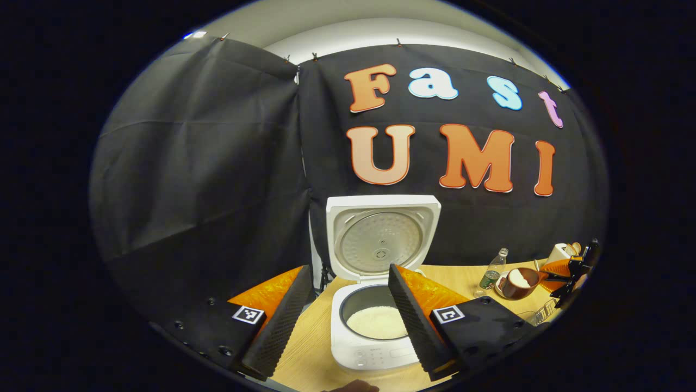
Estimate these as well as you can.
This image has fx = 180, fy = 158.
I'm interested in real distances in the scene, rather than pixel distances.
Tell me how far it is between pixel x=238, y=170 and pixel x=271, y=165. 20.4 centimeters
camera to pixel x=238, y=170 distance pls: 59.8 centimeters
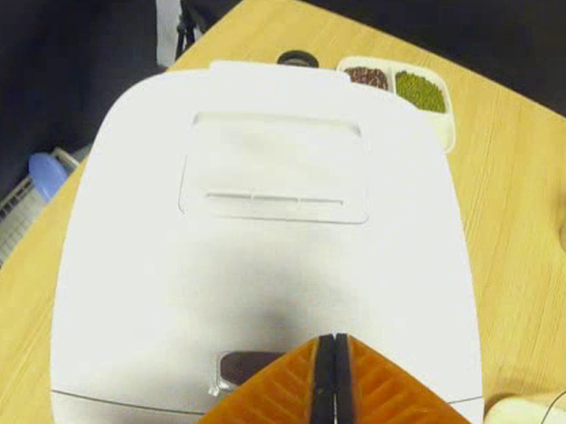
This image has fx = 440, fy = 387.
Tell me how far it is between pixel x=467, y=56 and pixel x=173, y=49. 86.7 centimeters
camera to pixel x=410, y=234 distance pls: 23.3 centimeters
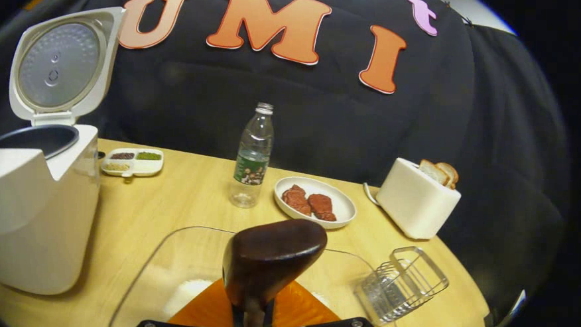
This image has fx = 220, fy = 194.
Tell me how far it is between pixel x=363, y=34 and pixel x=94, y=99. 82.1 centimeters
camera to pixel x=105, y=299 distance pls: 12.9 centimeters
